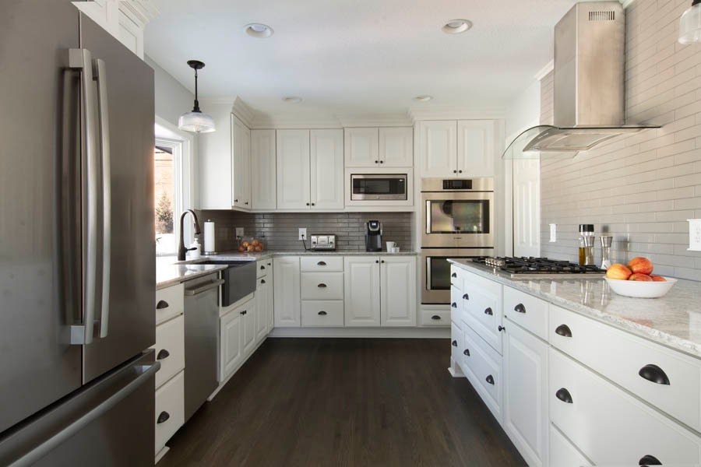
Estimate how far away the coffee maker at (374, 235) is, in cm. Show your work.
Edges: (373, 220), (373, 251)
Actual size: about 37.2 cm
Apparent size = 251 - 220 = 31 px
Focal length: about 350 px
Distance = focal length * actual size / apparent size = 350 * 37.2 / 31 = 420.0 cm
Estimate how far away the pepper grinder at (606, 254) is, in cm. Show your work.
Edges: (605, 235), (605, 269)
Actual size: about 19.9 cm
Apparent size = 269 - 235 = 34 px
Distance = focal length * actual size / apparent size = 350 * 19.9 / 34 = 204.9 cm
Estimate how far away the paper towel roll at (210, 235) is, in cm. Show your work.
Edges: (209, 220), (209, 254)
Actual size: about 32.7 cm
Apparent size = 254 - 220 = 34 px
Distance = focal length * actual size / apparent size = 350 * 32.7 / 34 = 336.6 cm
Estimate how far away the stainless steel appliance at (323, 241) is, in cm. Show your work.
Edges: (309, 242), (336, 242)
Actual size: about 31.7 cm
Apparent size = 336 - 309 = 27 px
Distance = focal length * actual size / apparent size = 350 * 31.7 / 27 = 410.9 cm
